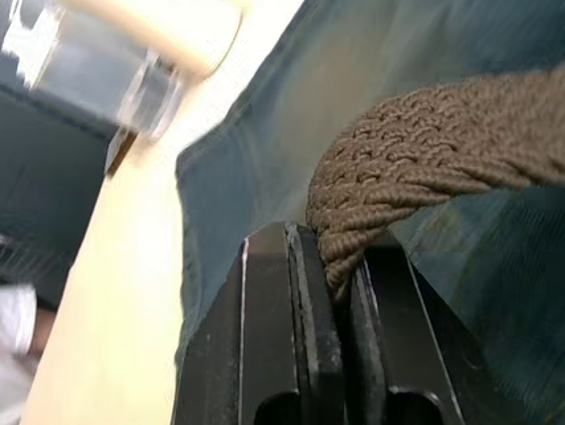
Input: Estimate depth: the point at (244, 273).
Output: 2.7 inches
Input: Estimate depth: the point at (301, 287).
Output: 2.6 inches
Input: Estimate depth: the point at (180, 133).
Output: 20.3 inches
